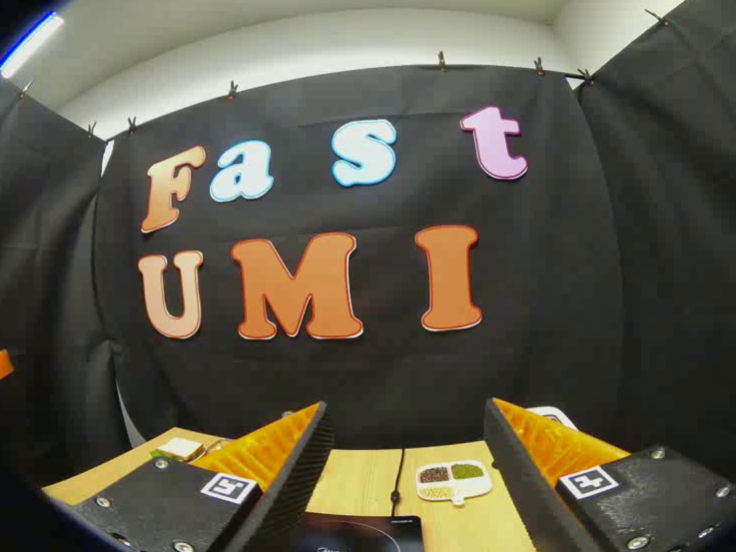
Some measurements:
<question>distance camera point 555,56
Report lengths in centimeters.</question>
<answer>About 86.0 centimetres</answer>
<question>What's the depth to point 486,186 in centimeters?</question>
<answer>About 83.3 centimetres</answer>
<question>Please tell me the depth of point 296,340 as seen from the camera. Report lengths in centimeters.</question>
<answer>About 87.8 centimetres</answer>
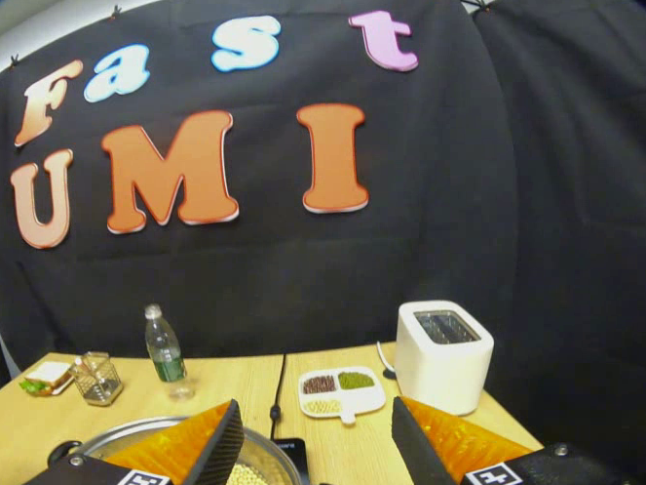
<question>distance camera the green label located at 169,369
Report lengths in centimeters.</question>
<answer>About 48.9 centimetres</answer>
<question>What's the depth to the white boxy toaster located at 442,354 in centimeters?</question>
<answer>About 38.8 centimetres</answer>
<question>Please tell me the depth of point 64,205 as seen from the camera. Report lengths in centimeters.</question>
<answer>About 66.6 centimetres</answer>
